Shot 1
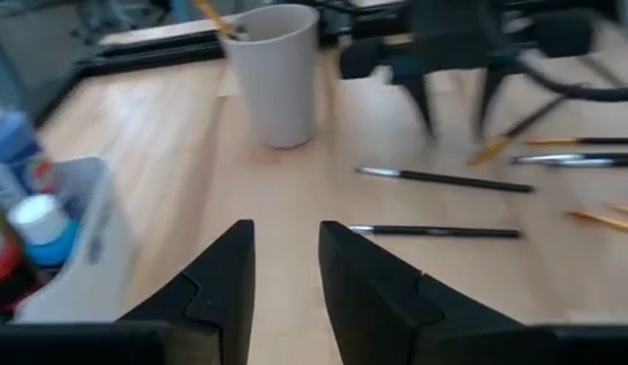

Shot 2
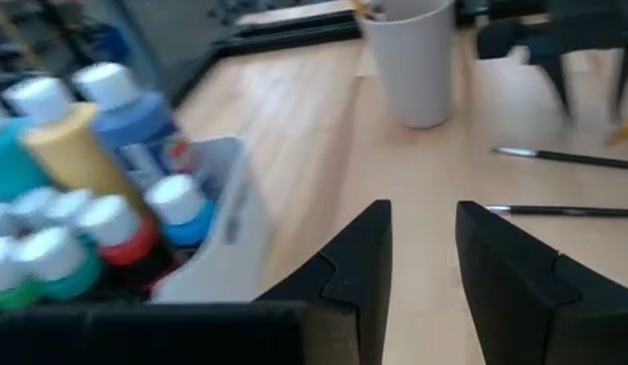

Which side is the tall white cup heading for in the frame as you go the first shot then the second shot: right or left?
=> right
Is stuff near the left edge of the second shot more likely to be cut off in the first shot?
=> yes
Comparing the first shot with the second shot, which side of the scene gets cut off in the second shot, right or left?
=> right
